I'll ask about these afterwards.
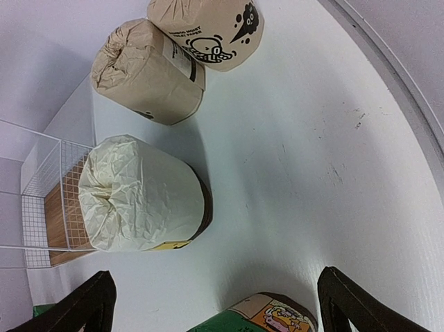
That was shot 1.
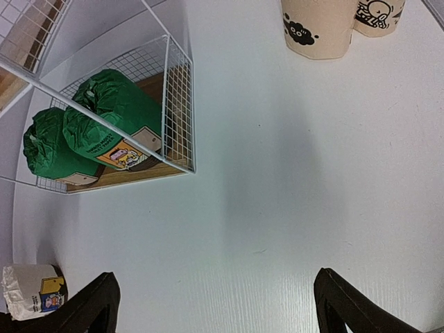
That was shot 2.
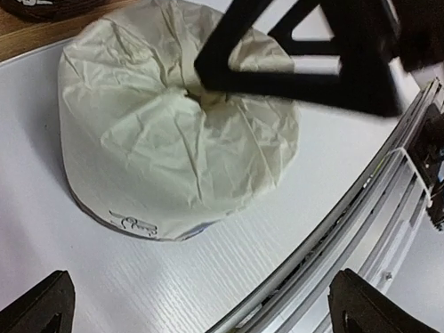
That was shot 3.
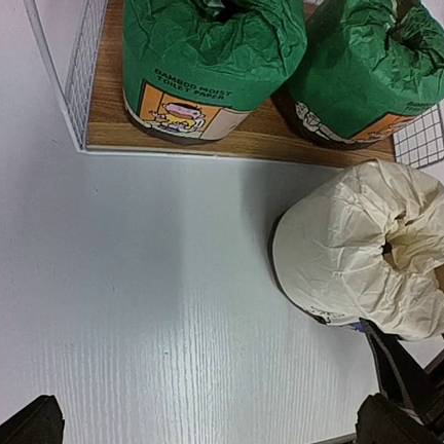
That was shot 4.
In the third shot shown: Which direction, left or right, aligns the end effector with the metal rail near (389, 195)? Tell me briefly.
right
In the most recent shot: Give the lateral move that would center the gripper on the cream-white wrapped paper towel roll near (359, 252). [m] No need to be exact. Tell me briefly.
Close to 0.08 m right.
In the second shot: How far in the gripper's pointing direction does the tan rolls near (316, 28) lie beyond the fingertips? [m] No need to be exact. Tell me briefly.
Approx. 0.23 m.
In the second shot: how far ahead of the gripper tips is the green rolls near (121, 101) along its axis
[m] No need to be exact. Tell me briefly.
Approx. 0.19 m.
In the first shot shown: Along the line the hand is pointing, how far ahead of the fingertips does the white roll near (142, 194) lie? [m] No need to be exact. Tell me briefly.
Roughly 0.10 m.
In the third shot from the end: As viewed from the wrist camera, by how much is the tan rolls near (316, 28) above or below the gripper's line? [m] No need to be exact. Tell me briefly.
About 0.13 m up.
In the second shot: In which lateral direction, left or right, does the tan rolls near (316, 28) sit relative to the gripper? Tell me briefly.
I'm going with right.
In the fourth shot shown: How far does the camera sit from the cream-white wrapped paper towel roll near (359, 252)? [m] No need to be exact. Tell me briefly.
0.18 m, roughly.
